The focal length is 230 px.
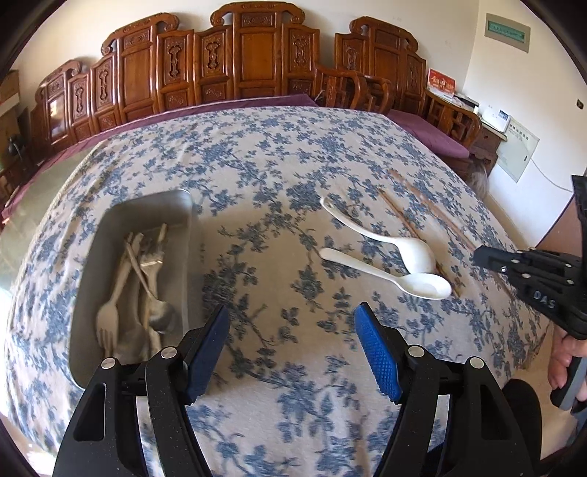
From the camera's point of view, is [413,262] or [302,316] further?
[413,262]

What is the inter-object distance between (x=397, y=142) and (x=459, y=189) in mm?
207

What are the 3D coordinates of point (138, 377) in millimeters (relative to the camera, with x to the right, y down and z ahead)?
(-58, 49, 60)

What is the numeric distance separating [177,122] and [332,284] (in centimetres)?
61.4

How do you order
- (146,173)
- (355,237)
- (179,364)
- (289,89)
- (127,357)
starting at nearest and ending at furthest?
1. (179,364)
2. (127,357)
3. (355,237)
4. (146,173)
5. (289,89)

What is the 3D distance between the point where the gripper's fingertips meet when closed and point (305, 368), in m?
0.079

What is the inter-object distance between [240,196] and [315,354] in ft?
0.742

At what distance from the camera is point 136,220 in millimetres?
233

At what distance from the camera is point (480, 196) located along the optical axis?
50.45 inches

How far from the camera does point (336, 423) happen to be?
0.142 metres

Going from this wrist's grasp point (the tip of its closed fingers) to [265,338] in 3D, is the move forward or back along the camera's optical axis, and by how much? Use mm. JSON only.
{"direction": "forward", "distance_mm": 57}

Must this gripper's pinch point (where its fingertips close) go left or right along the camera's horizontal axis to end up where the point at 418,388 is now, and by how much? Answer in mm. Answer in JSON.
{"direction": "right", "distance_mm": 41}

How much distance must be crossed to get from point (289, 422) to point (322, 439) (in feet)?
0.102

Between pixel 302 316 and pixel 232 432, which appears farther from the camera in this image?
pixel 302 316

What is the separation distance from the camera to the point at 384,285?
0.752 ft

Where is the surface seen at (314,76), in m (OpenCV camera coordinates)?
(0.124, -0.980, 0.998)

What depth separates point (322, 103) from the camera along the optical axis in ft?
3.214

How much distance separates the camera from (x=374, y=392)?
159 mm

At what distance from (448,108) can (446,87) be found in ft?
1.319

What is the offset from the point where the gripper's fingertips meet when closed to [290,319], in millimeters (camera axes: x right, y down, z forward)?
(-2, 29, 70)

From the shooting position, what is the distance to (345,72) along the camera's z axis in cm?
68.9

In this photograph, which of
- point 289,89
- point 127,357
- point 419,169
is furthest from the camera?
point 289,89

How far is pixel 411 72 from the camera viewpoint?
3.360ft

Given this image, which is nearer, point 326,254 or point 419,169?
point 326,254

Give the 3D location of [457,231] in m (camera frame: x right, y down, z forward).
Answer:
(0.269, -0.029, 0.298)

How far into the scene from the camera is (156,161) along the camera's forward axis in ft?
1.189

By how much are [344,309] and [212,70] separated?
4.339 feet
